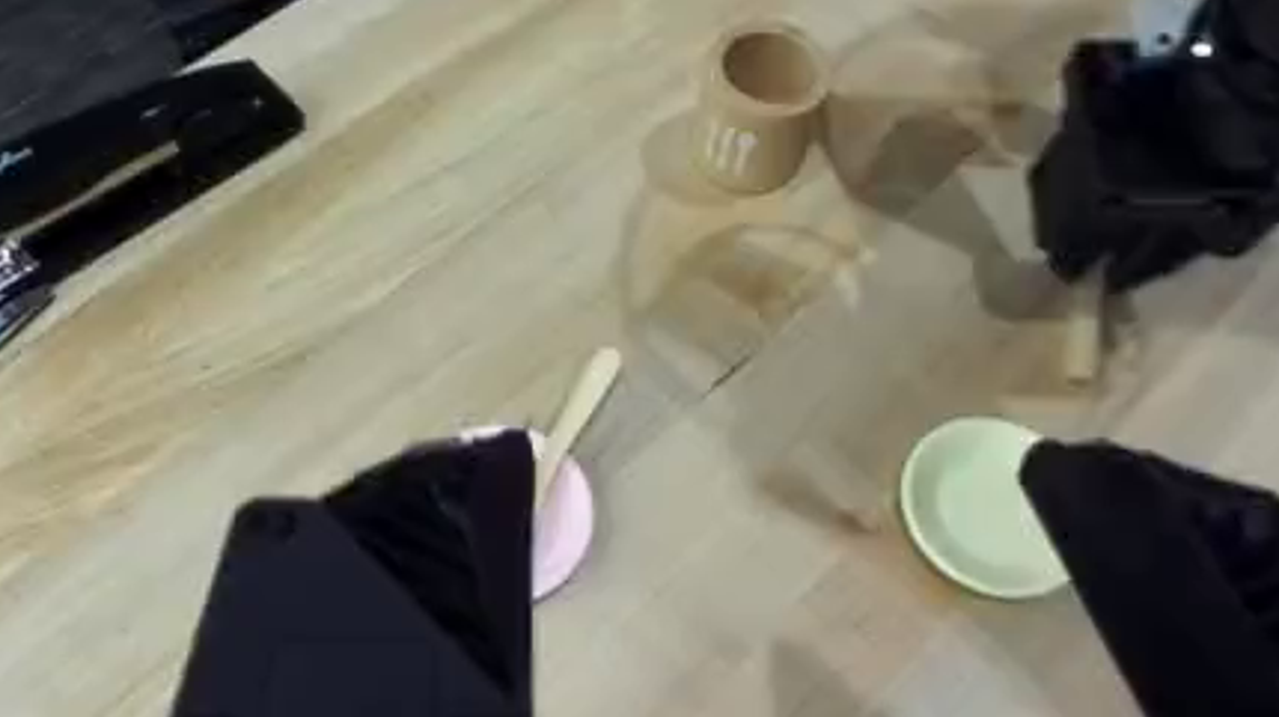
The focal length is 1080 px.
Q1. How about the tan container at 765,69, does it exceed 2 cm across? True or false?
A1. true

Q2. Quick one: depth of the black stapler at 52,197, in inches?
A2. 18.8 in

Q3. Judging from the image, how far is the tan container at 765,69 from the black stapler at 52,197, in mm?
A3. 332 mm

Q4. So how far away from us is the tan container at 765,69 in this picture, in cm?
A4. 51.6 cm

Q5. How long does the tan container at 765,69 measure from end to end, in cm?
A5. 7.9 cm

